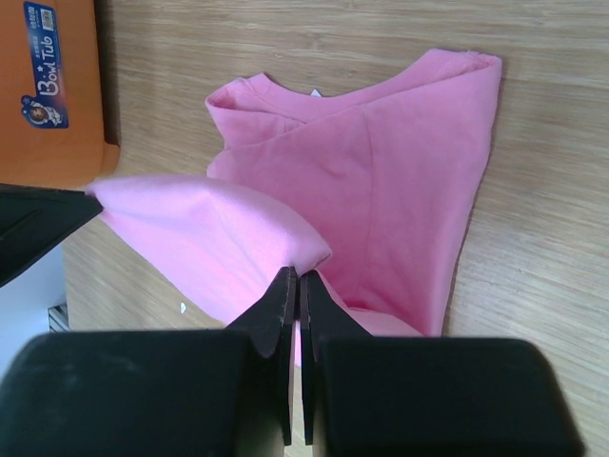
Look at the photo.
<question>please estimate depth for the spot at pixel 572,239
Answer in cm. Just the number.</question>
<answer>21.2</answer>
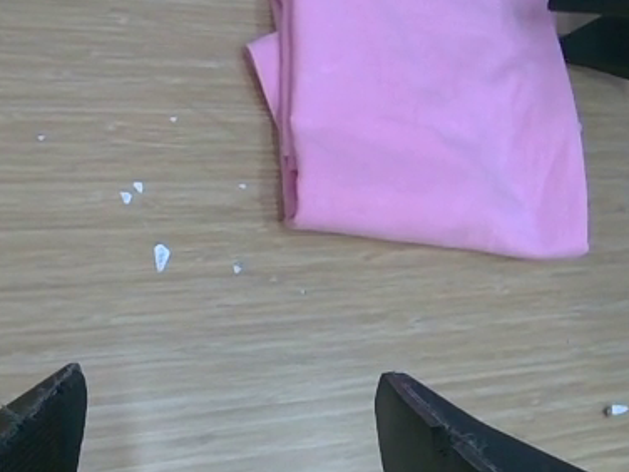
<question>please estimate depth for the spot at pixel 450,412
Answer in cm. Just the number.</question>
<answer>11.6</answer>
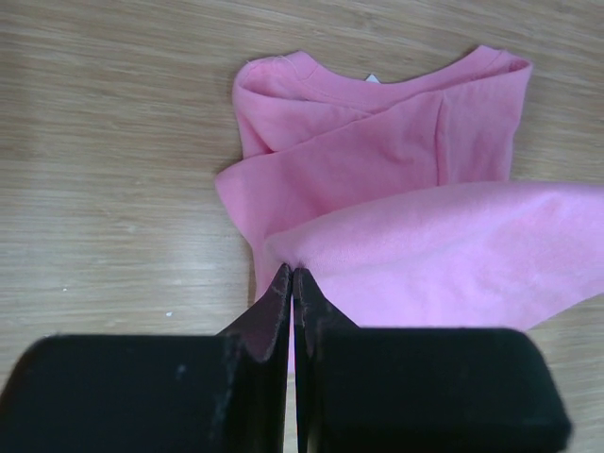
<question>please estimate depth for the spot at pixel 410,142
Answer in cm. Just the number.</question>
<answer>29.0</answer>
